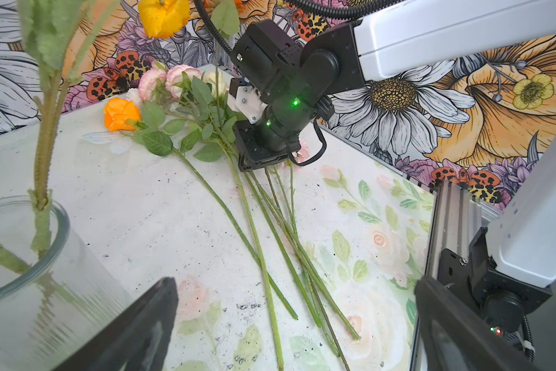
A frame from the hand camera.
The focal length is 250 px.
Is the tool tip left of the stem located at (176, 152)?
No
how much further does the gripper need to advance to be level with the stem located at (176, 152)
35.4 centimeters
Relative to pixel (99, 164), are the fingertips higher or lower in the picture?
Lower
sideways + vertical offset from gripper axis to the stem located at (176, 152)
23.1 centimeters left, then 12.0 centimeters down
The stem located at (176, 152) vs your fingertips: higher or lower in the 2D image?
Higher
